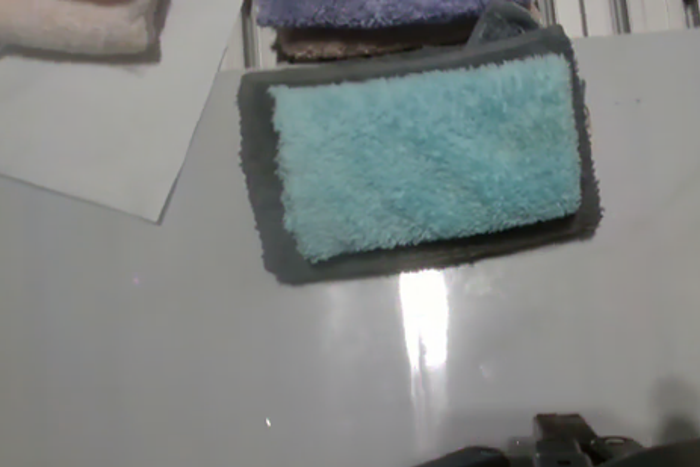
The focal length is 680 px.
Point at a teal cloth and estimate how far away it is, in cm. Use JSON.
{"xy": [428, 156], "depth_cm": 33.5}
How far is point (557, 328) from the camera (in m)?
0.402
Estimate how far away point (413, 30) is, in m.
0.395
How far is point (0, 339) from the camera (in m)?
0.397
